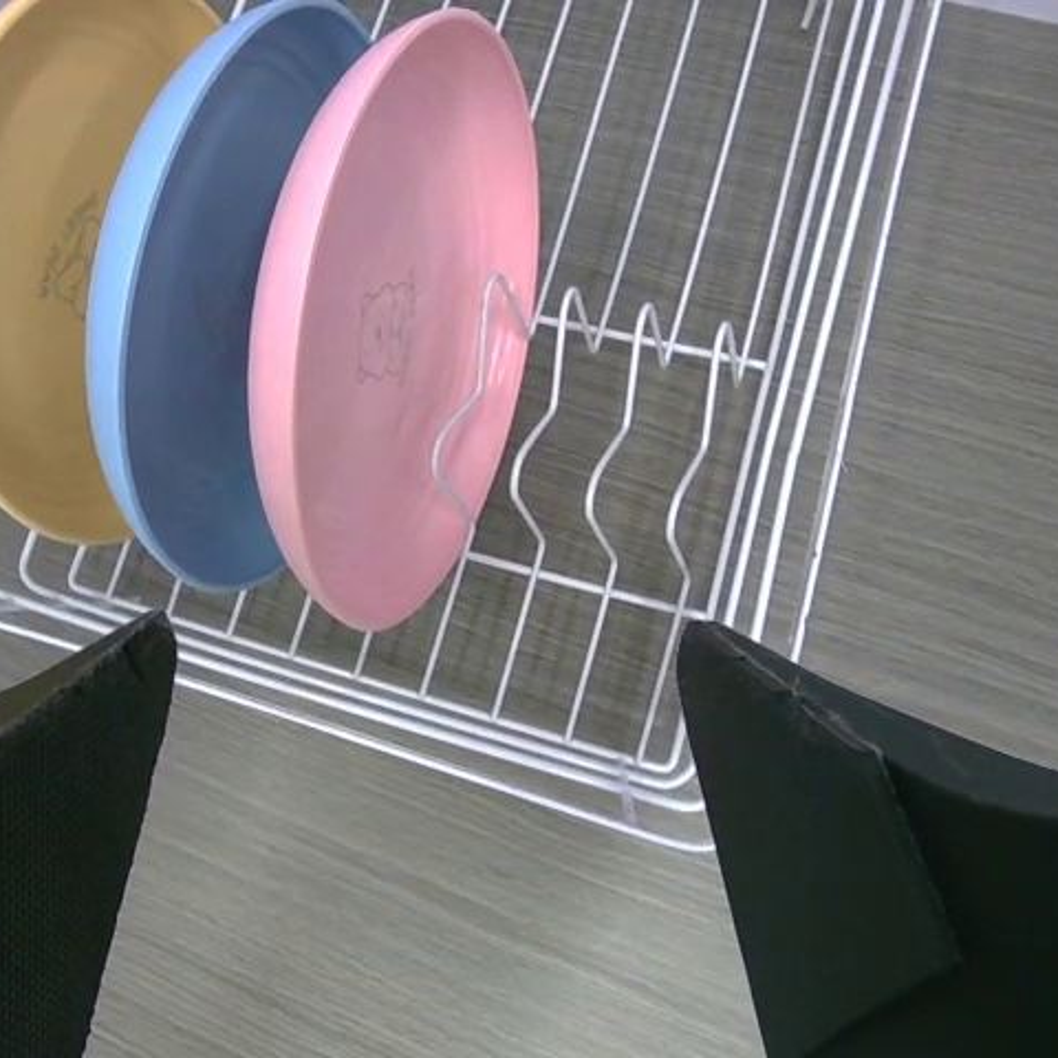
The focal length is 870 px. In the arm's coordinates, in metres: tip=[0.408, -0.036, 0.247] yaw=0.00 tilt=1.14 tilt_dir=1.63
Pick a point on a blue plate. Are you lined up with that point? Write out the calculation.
Blue plate: at (214, 148)
Spot straight below the gripper: (513, 713)
Error right in the picture ≈ -0.081 m
Error up in the picture ≈ 0.168 m
Picture right, in the arm's axes = (cos(yaw), sin(yaw)) = (cos(0.00), sin(0.00)) = (1.000, 0.000)
Picture up, in the arm's axes = (-sin(yaw), cos(yaw)) = (0.000, 1.000)
Move = error right × picture right + error up × picture up = -0.081 × (1.000, 0.000) + 0.168 × (0.000, 1.000) = (-0.081, 0.168) m
Target = tip + move = (0.408, -0.036) + (-0.081, 0.168) = (0.327, 0.132) m
Distance to move = √((-0.081)² + 0.168²) = 0.187 m
Lined up (within 0.02 m)? 0.187 ≥ 0.02, so no
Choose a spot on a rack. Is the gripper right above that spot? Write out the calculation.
Rack: at (651, 508)
Spot straight below the gripper: (513, 713)
Error right in the picture ≈ 0.063 m
Error up in the picture ≈ 0.087 m
Picture right, in the arm's axes = (cos(yaw), sin(yaw)) = (cos(0.00), sin(0.00)) = (1.000, 0.000)
Picture up, in the arm's axes = (-sin(yaw), cos(yaw)) = (0.000, 1.000)
Move = error right × picture right + error up × picture up = 0.063 × (1.000, 0.000) + 0.087 × (0.000, 1.000) = (0.063, 0.087) m
Target = tip + move = (0.408, -0.036) + (0.063, 0.087) = (0.471, 0.051) m
Distance to move = √(0.063² + 0.087²) = 0.107 m
Lined up (within 0.02 m)? 0.107 ≥ 0.02, so no
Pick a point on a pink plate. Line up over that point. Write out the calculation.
Pink plate: at (411, 199)
Spot straight below the gripper: (513, 713)
Error right in the picture ≈ -0.023 m
Error up in the picture ≈ 0.165 m
Picture right, in the arm's axes = (cos(yaw), sin(yaw)) = (cos(0.00), sin(0.00)) = (1.000, 0.000)
Picture up, in the arm's axes = (-sin(yaw), cos(yaw)) = (0.000, 1.000)
Move = error right × picture right + error up × picture up = -0.023 × (1.000, 0.000) + 0.165 × (0.000, 1.000) = (-0.023, 0.165) m
Target = tip + move = (0.408, -0.036) + (-0.023, 0.165) = (0.385, 0.129) m
Distance to move = √((-0.023)² + 0.165²) = 0.167 m
Lined up to begin with (within 0.02 m)? 0.167 ≥ 0.02, so no
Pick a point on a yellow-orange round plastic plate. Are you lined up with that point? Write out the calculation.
Yellow-orange round plastic plate: at (42, 100)
Spot straight below the gripper: (513, 713)
Error right in the picture ≈ -0.132 m
Error up in the picture ≈ 0.179 m
Picture right, in the arm's axes = (cos(yaw), sin(yaw)) = (cos(0.00), sin(0.00)) = (1.000, 0.000)
Picture up, in the arm's axes = (-sin(yaw), cos(yaw)) = (0.000, 1.000)
Move = error right × picture right + error up × picture up = -0.132 × (1.000, 0.000) + 0.179 × (0.000, 1.000) = (-0.132, 0.179) m
Target = tip + move = (0.408, -0.036) + (-0.132, 0.179) = (0.276, 0.143) m
Distance to move = √((-0.132)² + 0.179²) = 0.222 m
Lined up (within 0.02 m)? 0.222 ≥ 0.02, so no
